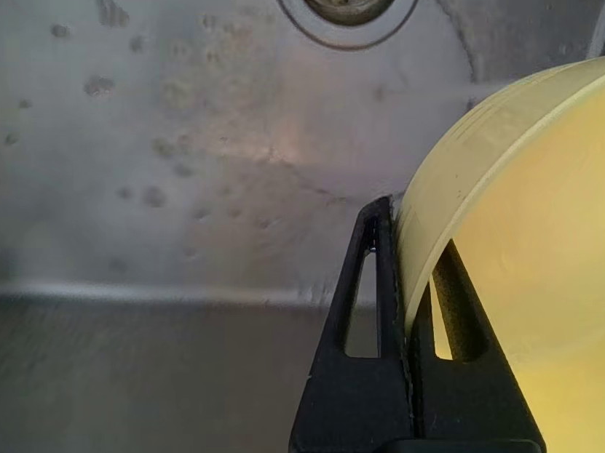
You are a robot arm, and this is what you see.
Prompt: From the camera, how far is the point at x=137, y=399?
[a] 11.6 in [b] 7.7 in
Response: a

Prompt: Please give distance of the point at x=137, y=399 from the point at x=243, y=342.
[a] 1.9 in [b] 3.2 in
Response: b

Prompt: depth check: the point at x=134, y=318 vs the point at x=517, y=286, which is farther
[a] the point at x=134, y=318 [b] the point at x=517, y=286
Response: a

